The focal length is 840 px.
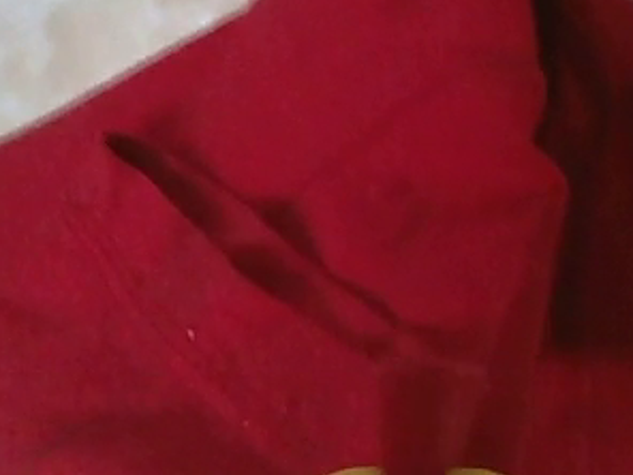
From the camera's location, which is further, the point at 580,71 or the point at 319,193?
the point at 319,193

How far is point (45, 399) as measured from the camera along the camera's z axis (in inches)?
10.07

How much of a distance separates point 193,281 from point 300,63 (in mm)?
66

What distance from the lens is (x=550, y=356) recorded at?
176 millimetres

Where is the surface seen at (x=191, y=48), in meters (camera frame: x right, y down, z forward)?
(-0.039, -0.059, 0.266)

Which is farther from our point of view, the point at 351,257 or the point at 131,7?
the point at 131,7

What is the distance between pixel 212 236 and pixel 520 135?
0.093m

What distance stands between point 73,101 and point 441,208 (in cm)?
15.9

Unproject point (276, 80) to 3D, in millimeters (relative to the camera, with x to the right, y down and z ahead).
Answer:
(-11, -44, 234)

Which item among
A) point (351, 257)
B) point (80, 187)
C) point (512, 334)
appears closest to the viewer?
point (512, 334)

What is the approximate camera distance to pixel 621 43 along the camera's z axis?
183 millimetres

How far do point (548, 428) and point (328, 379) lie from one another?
5.5 cm

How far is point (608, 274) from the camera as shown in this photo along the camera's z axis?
175 mm

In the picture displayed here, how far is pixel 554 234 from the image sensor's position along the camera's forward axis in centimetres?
17.9

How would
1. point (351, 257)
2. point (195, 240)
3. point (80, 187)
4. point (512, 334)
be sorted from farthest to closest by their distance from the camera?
point (80, 187) → point (195, 240) → point (351, 257) → point (512, 334)

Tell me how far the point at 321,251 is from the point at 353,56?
5.1 cm

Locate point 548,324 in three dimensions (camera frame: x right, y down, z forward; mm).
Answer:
(50, 19, 177)

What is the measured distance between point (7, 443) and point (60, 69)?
0.431 feet

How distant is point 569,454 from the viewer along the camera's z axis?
170 millimetres

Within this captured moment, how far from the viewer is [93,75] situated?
299 mm

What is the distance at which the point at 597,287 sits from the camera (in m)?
0.175

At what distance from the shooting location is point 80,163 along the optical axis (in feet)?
0.908

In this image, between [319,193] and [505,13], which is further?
[319,193]
